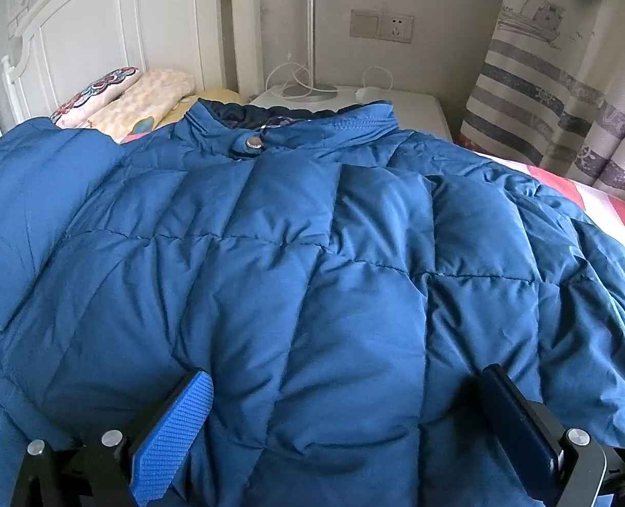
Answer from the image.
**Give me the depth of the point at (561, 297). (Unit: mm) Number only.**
106

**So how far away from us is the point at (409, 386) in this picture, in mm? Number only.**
96

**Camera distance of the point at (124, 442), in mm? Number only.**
60

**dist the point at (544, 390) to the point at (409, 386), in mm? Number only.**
56

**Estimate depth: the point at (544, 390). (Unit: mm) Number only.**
88

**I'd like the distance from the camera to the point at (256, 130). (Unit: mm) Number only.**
250

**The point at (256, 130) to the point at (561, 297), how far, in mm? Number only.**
243

